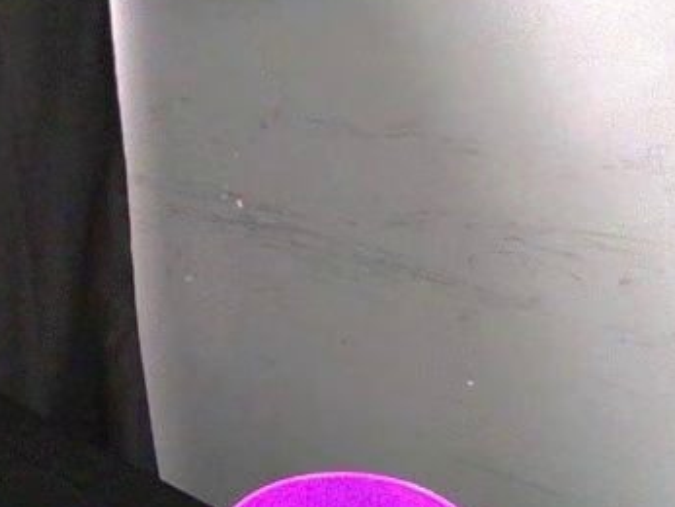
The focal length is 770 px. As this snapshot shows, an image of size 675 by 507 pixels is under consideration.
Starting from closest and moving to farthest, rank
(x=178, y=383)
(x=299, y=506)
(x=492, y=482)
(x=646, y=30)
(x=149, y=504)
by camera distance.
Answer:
1. (x=299, y=506)
2. (x=149, y=504)
3. (x=646, y=30)
4. (x=492, y=482)
5. (x=178, y=383)

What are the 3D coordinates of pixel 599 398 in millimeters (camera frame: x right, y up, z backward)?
(244, -136, -726)

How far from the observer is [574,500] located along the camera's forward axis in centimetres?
76.0

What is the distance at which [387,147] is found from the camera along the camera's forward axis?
2.644 ft

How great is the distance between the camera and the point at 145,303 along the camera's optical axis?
3.525 ft

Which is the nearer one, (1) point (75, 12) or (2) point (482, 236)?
(2) point (482, 236)

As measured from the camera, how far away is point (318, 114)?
850 millimetres

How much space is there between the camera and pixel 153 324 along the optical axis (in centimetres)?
107.7

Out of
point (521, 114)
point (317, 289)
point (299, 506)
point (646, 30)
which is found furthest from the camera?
point (317, 289)

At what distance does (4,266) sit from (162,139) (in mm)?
261

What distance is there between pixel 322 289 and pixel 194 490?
0.422 metres

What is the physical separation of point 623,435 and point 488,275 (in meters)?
0.193

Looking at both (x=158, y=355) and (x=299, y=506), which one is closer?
(x=299, y=506)

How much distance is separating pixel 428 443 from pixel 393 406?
2.19 inches

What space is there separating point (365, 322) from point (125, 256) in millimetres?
316

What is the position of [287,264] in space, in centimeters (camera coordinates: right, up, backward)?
(-6.0, -1.3, -91.0)

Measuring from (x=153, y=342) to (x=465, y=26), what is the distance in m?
0.618

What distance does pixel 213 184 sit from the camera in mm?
958

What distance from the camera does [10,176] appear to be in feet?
3.097

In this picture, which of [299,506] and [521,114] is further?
[521,114]

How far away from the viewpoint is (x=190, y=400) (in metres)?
1.062

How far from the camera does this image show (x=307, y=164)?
870mm

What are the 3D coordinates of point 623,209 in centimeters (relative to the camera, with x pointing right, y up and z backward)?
(24.7, 3.8, -68.4)
